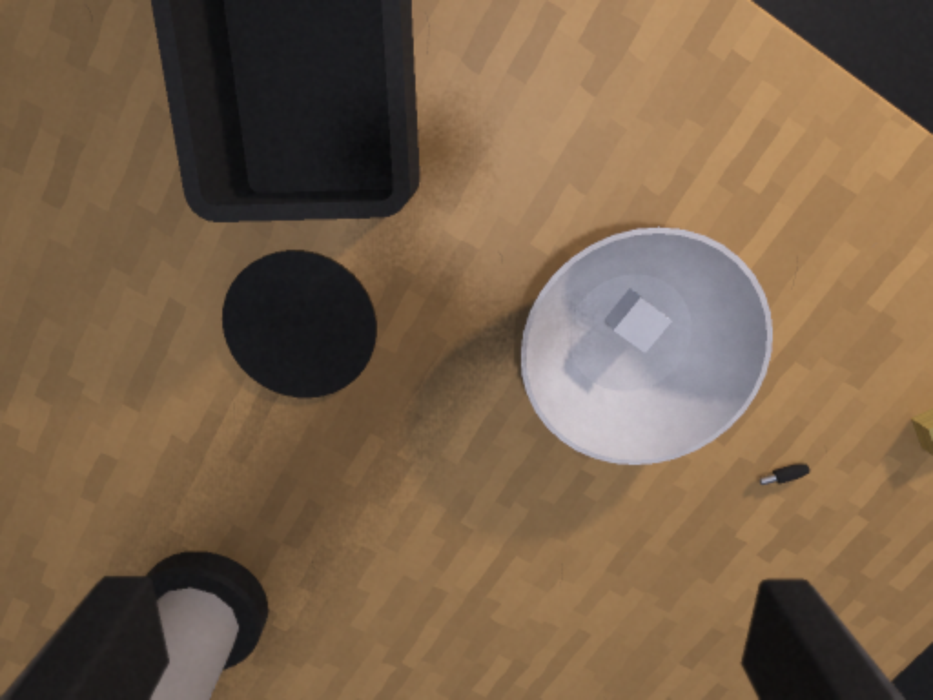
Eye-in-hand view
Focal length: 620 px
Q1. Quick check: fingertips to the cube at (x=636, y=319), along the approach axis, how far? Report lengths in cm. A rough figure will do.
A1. 25 centimeters

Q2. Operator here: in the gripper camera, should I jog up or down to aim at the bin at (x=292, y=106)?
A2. up

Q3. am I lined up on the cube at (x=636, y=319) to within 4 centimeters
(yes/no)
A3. no

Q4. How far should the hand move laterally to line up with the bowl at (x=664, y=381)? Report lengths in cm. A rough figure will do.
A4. 13 centimeters to the right

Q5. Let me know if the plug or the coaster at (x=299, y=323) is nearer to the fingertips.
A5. the coaster

